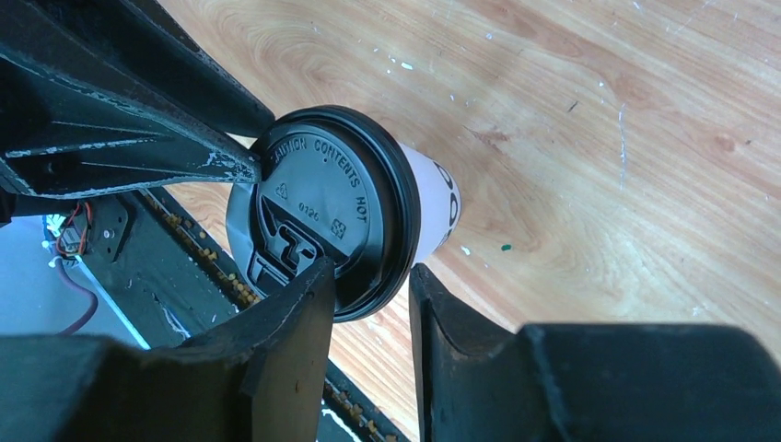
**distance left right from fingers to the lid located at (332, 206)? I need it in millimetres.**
left by 15mm

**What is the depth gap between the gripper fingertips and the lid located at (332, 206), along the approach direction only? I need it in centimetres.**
1.8cm

